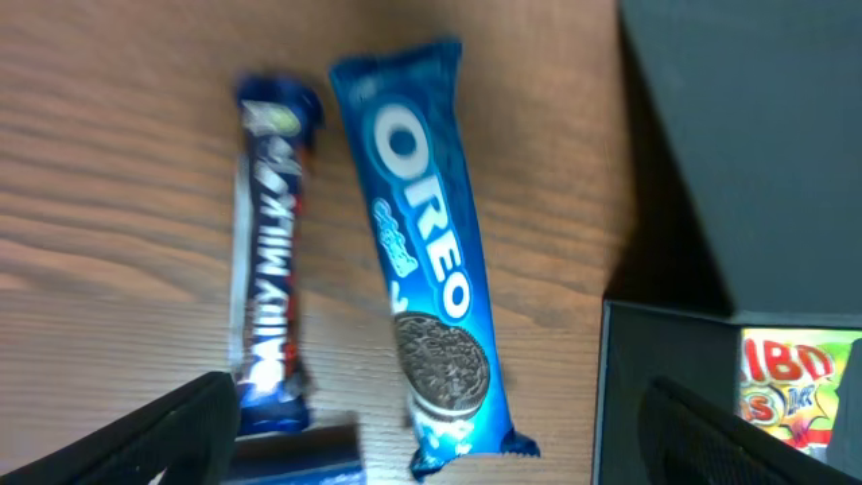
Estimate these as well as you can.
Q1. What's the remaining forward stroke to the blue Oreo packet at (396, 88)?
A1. 11.1 centimeters from the fingertips.

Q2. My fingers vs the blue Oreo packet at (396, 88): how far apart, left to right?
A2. 1.4 centimeters to the left or so.

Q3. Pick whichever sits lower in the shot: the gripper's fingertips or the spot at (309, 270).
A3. In the shot, the gripper's fingertips appear lower than the spot at (309, 270).

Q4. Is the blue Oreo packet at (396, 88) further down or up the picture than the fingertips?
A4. The blue Oreo packet at (396, 88) is further up in the picture.

